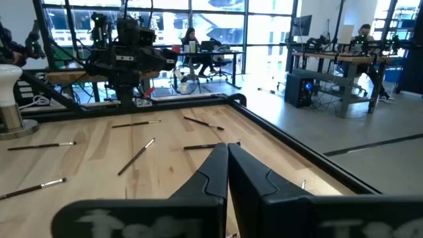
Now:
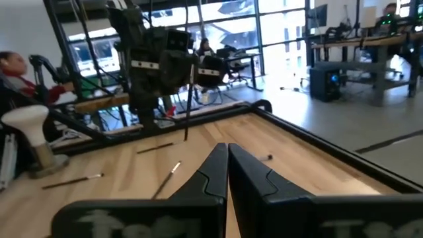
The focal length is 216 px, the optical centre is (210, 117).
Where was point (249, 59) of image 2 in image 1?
[232, 56]
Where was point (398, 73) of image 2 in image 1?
[363, 90]
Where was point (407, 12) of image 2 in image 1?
[379, 36]
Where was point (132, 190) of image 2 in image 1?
[104, 159]
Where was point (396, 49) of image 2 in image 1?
[365, 68]
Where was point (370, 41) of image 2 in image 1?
[344, 57]
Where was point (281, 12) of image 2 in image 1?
[269, 15]
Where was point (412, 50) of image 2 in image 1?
[377, 71]
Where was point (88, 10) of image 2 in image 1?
out of view
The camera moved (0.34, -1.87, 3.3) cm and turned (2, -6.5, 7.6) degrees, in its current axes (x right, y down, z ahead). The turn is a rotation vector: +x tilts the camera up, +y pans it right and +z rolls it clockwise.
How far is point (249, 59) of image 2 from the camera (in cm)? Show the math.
In image 1: (232, 56)
Lens distortion: small
With the camera's turn undone = (232, 56) rotated by (-2, 6.5, -7.6) degrees = (249, 59)
Shift in x = 249 - 249 = 0 px, too small to triangulate
Depth ~ 446.5 cm
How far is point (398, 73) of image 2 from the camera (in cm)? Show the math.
In image 1: (363, 90)
Lens distortion: small
With the camera's turn undone = (363, 90) rotated by (-2, 6.5, -7.6) degrees = (397, 72)
Shift in x = 397 - 398 = -1 px, too small to triangulate
Depth ~ 296.7 cm
